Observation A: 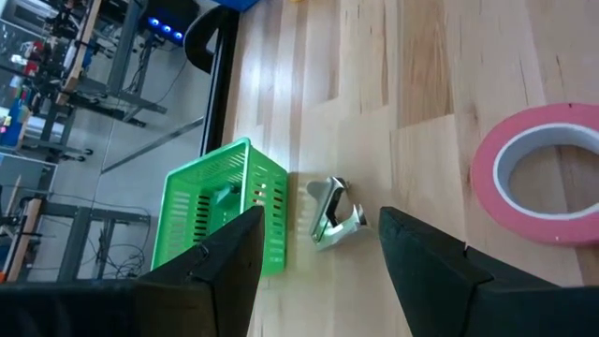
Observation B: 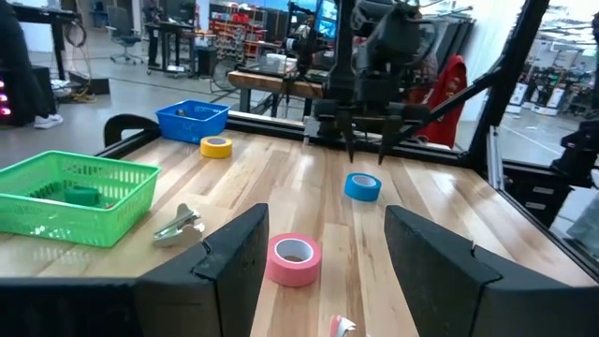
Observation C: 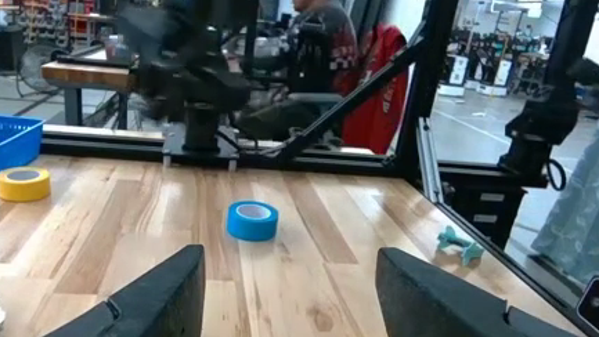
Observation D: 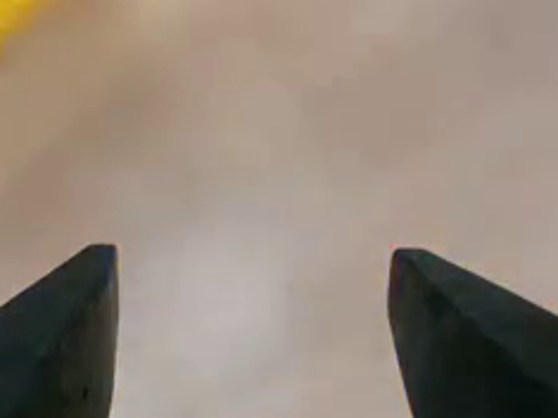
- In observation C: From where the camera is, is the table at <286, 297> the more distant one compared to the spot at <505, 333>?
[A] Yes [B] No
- A
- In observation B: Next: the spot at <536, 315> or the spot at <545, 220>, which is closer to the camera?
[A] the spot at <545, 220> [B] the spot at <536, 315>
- B
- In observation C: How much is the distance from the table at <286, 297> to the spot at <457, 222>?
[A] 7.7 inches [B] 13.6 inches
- B
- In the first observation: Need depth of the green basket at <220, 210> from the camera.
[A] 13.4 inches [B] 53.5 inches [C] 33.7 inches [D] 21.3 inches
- A
